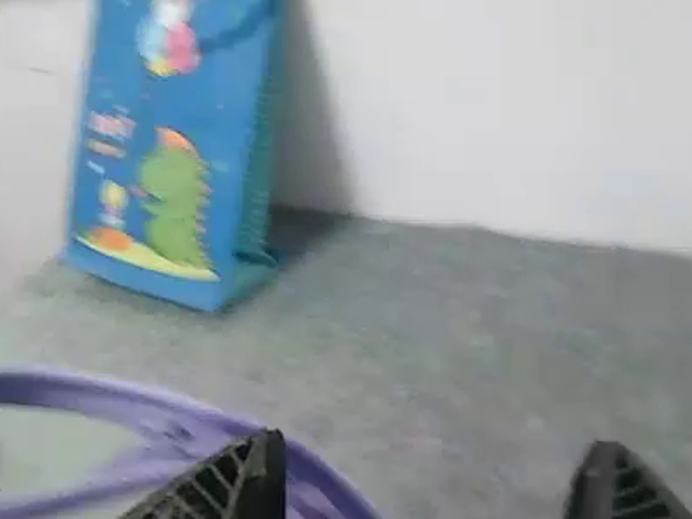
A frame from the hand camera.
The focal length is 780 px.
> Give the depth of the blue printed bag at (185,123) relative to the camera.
Roughly 58.6 cm from the viewpoint.
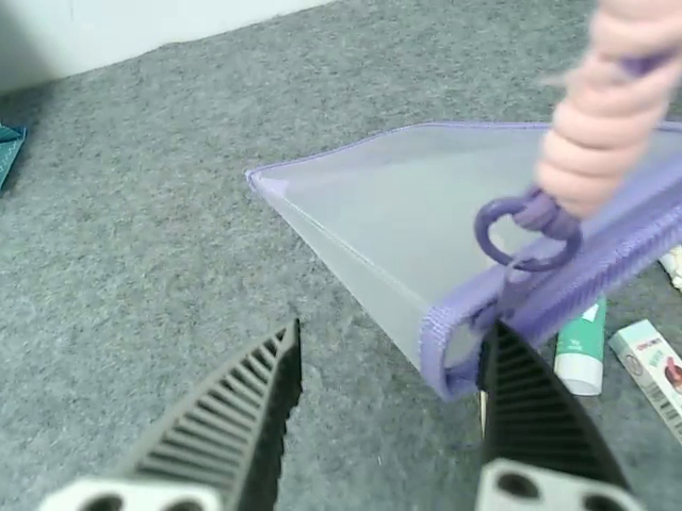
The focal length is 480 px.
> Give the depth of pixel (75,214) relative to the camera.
Roughly 35.1 cm from the viewpoint.
